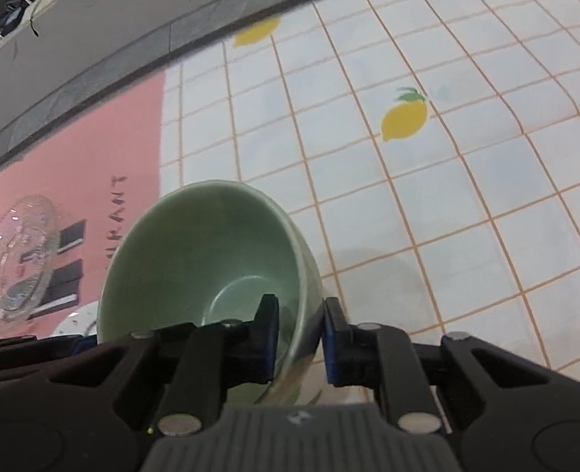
Which lies at a shorter distance from the camera: point (106,95) or point (259,161)?

Point (259,161)

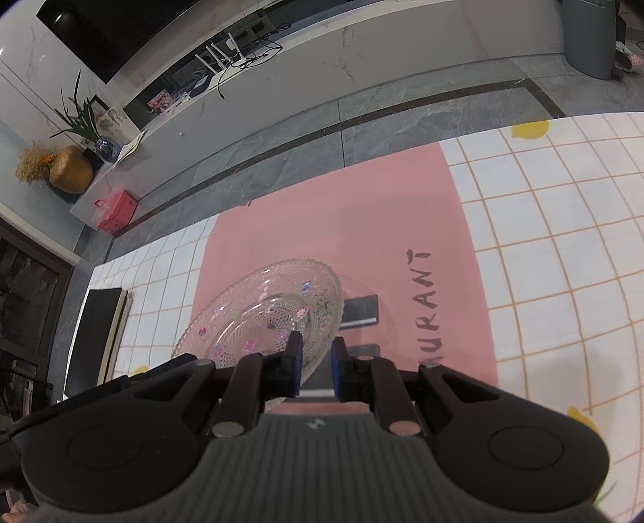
Which lies at a shorter distance from the camera: point (75,180) or point (352,269)?

Point (352,269)

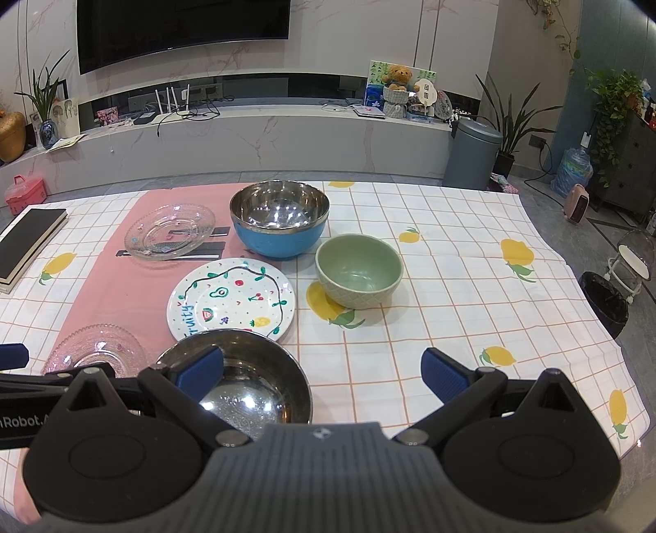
Which lies at a shorter distance from the camera: point (179,190) or point (109,191)?

Point (179,190)

